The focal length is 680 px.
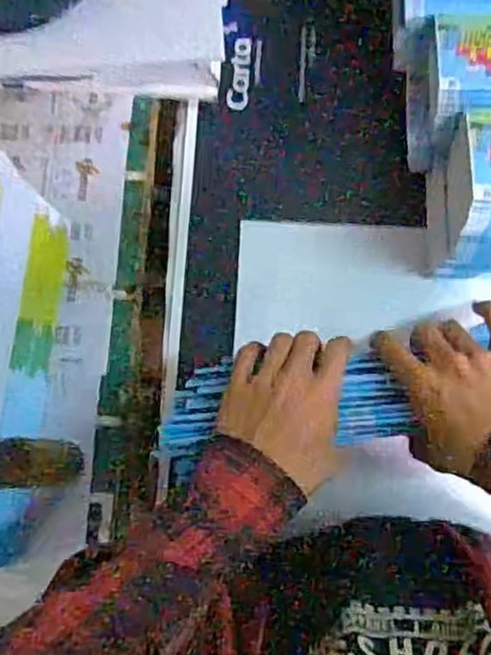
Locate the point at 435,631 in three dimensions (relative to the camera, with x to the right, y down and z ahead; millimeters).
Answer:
(103, 163, 361)

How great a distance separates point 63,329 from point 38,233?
0.318ft

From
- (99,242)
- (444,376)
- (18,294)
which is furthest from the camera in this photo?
(99,242)

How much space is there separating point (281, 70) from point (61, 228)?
29.9 centimetres

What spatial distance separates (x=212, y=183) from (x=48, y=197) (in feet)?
0.55

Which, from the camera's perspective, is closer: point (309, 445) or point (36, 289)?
point (309, 445)

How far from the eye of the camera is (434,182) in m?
0.68

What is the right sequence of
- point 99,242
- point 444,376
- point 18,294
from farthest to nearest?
point 99,242
point 18,294
point 444,376

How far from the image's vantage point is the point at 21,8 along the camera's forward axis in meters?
0.68

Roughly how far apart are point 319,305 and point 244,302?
0.260 feet

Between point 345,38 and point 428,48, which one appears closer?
point 428,48

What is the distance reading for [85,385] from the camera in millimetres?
690

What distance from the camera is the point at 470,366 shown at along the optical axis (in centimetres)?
44.2

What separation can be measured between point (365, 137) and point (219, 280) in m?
0.23

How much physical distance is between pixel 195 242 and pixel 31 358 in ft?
0.66

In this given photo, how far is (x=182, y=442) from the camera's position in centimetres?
46.9

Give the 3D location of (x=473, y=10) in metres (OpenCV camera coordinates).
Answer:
(0.224, -0.313, 0.642)

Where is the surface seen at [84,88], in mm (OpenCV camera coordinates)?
(-163, -247, 727)

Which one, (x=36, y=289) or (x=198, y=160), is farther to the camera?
(x=198, y=160)

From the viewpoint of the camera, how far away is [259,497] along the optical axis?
1.419 feet

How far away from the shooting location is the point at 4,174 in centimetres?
56.5

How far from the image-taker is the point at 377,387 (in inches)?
18.71

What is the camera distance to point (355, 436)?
0.48 metres
